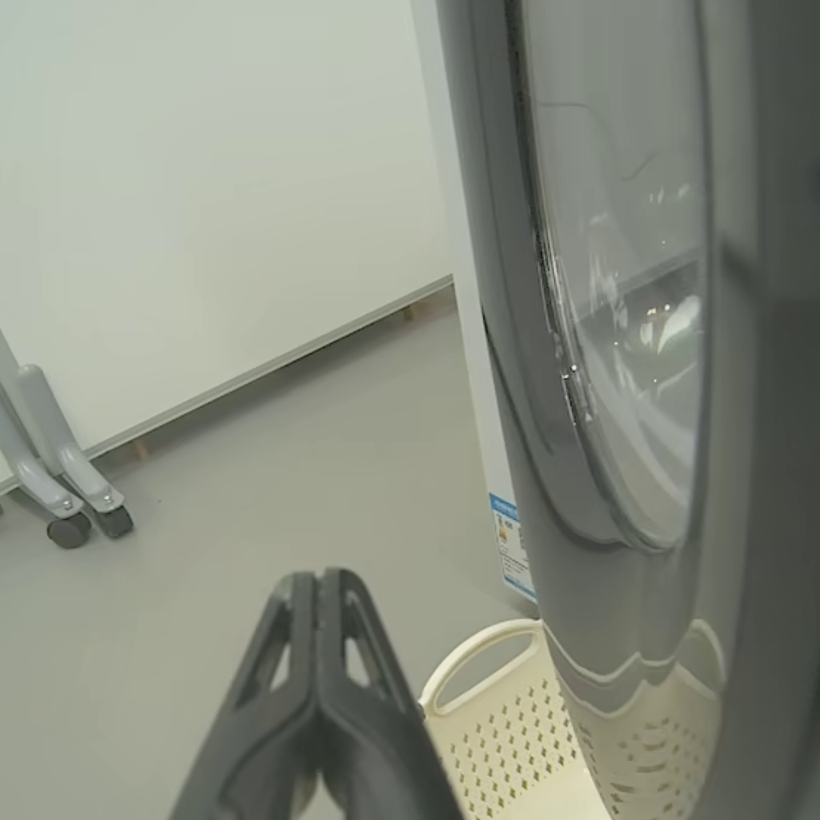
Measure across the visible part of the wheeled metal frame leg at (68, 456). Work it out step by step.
Actual size: about 28.9 cm
Endpoints: (16, 374), (119, 535)
Size in pixels = sqrt((119 - 16)^2 + (535 - 374)^2) = 191 px
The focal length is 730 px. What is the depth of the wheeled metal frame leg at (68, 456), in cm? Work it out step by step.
Distance from the camera = focal length * actual size / size in pixels = 730 * 28.9 / 191 = 110.5 cm
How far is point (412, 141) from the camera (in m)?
1.209
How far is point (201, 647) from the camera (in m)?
0.843
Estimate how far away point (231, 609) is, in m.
0.906
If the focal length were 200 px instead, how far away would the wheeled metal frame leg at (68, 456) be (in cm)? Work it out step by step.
Distance from the camera = focal length * actual size / size in pixels = 200 * 28.9 / 191 = 30.3 cm
